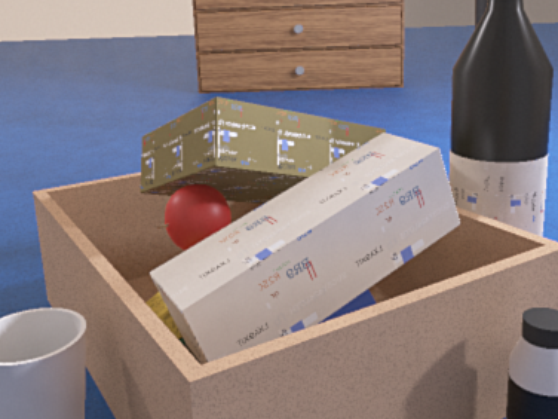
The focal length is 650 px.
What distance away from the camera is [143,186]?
0.634 metres

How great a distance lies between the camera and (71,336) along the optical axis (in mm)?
477

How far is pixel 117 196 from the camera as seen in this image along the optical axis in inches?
27.48

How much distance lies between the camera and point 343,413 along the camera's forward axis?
39.8 cm

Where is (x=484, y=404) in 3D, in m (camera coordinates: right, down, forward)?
(0.146, 0.137, 0.471)

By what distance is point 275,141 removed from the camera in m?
0.556

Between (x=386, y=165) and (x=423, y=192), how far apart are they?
0.033m

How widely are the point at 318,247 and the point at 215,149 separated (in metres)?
0.138

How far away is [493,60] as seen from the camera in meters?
0.548

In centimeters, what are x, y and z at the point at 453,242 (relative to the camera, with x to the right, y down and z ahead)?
(15.1, 2.8, 56.5)

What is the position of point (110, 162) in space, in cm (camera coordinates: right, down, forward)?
(-32.3, -9.1, 124.4)

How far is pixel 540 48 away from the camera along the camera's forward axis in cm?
55.6

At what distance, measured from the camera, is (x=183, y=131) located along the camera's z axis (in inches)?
22.47

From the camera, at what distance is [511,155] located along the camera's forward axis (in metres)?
0.564
